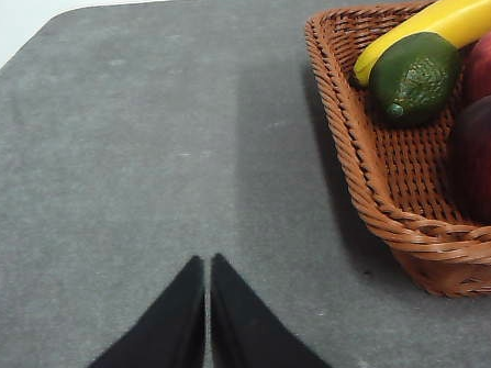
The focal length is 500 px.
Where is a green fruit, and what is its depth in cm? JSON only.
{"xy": [415, 73], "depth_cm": 33.1}
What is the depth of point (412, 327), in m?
0.24
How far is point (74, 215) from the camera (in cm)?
32.8
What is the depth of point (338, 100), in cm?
29.8
